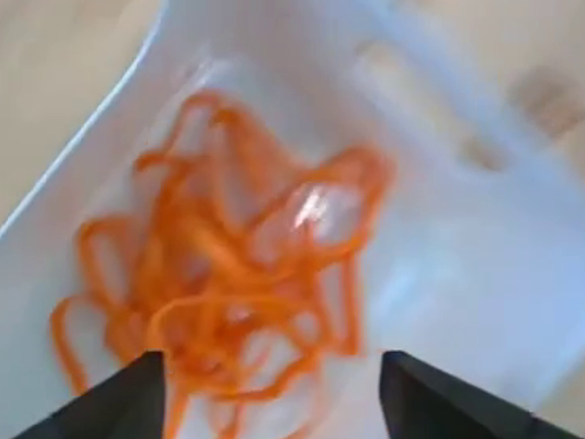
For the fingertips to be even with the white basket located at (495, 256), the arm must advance 0.11 m.
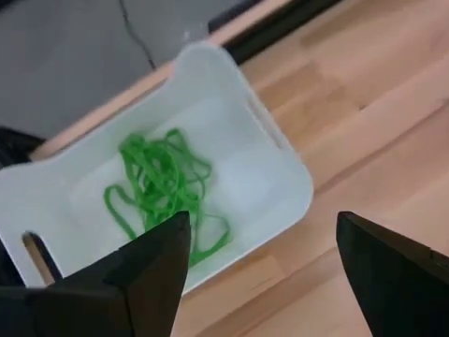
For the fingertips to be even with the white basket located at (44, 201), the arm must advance 0.13 m.
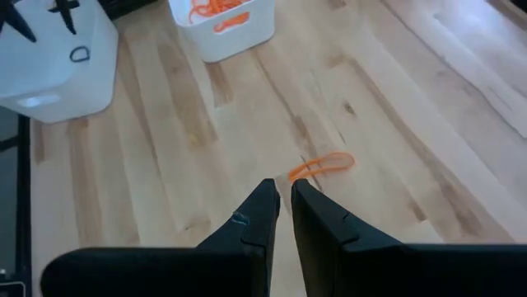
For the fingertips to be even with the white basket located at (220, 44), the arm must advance 0.32 m.
